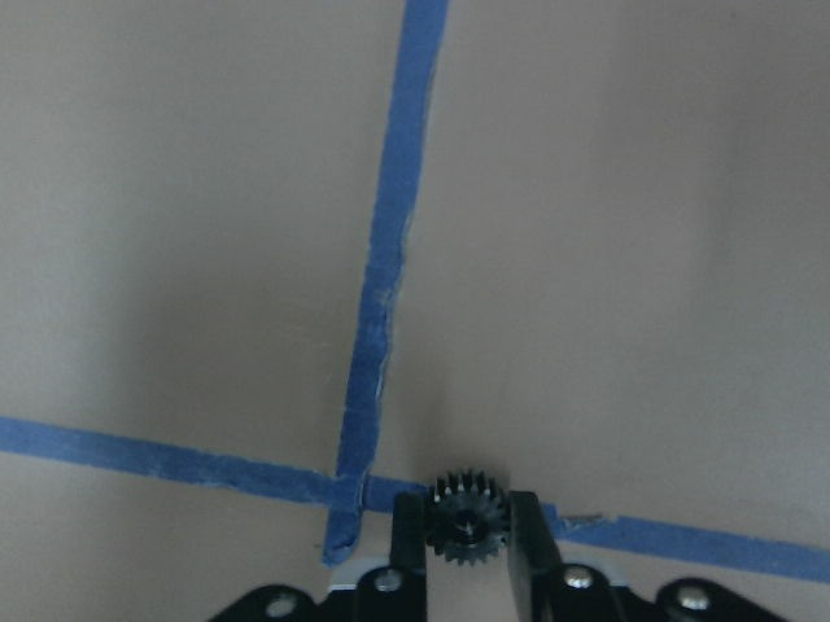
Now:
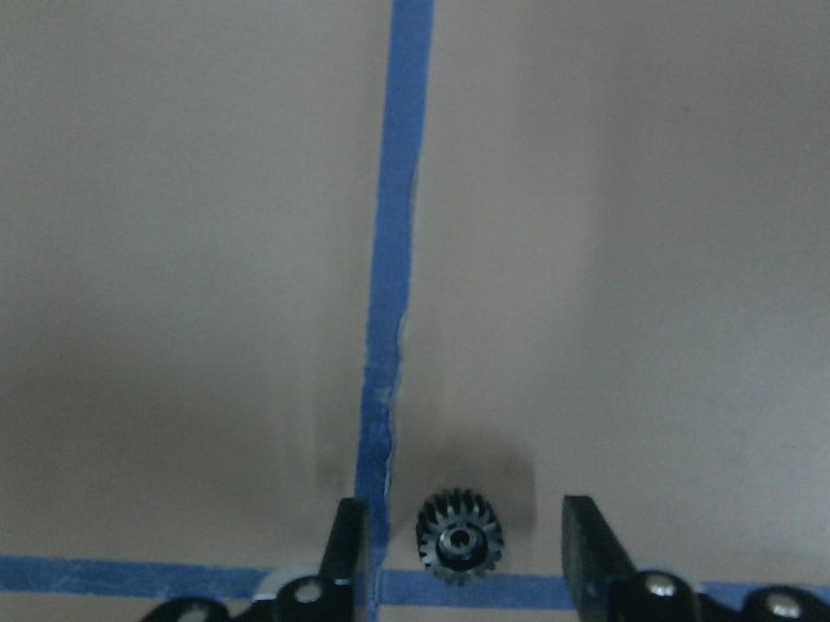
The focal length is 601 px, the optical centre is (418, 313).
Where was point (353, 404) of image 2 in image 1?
[352, 303]
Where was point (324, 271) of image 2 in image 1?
[333, 164]
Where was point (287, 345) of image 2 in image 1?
[291, 236]
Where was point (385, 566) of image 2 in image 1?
[371, 472]
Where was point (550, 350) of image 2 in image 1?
[558, 266]
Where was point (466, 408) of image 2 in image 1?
[465, 318]
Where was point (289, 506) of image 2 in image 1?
[282, 399]
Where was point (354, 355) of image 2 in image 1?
[357, 253]
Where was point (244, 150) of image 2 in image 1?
[263, 35]
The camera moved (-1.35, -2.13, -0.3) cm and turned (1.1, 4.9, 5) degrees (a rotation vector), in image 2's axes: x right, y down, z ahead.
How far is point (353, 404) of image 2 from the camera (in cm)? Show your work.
Same point in image 1: (352, 303)
Lens distortion: small
With the camera's turn undone = (352, 303) rotated by (-1.1, -4.9, -5) degrees = (299, 323)
Disparity in y = 323 - 404 = -81 px
Pixels from centre = 323 - 313 = 10 px
Depth = (focal length * move down - pixels from centre * move ahead) / disparity = (601 * (-2.13) - 10 * (-0.3)) / (-81) = (-1280.13 - (-3)) / (-81) = -1277.13 / (-81) = 15.8 cm
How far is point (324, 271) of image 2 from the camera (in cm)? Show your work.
Same point in image 1: (333, 164)
Lens distortion: small
With the camera's turn undone = (333, 164) rotated by (-1.1, -4.9, -5) degrees = (268, 184)
Disparity in y = 184 - 271 = -87 px
Pixels from centre = 184 - 313 = -129 px
Depth = (focal length * move down - pixels from centre * move ahead) / disparity = (601 * (-2.13) - (-129) * (-0.3)) / (-87) = (-1280.13 - 38.7) / (-87) = -1318.83 / (-87) = 15.2 cm
